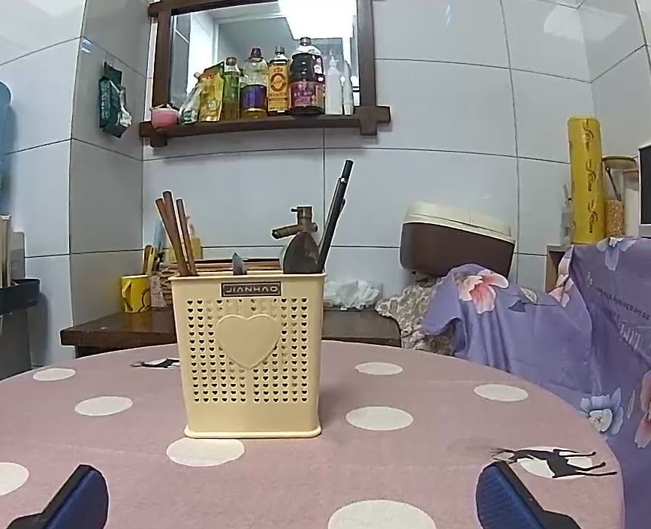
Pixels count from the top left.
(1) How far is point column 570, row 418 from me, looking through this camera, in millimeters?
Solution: 443 mm
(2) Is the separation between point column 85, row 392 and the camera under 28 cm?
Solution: Nope
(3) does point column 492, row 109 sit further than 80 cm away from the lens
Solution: Yep
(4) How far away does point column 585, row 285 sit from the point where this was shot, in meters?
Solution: 1.039 m
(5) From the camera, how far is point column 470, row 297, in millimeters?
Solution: 888 mm
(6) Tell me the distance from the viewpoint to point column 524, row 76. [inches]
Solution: 52.0 in
